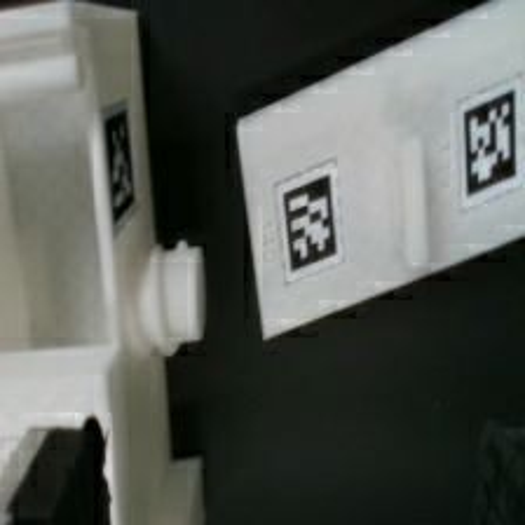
Planning a pinch grasp on the round white peg at (176, 294): how wide is it in centimeters? Roughly is fine. Number only.
Answer: 2
what depth is the flat marker board at (376, 200) at
(Unit: centimeters) Roughly is fine. Number only.
Answer: 15
What's the camera depth reading for the round white peg at (176, 294) in centimeters? Roughly is fine. Number only.
Answer: 13
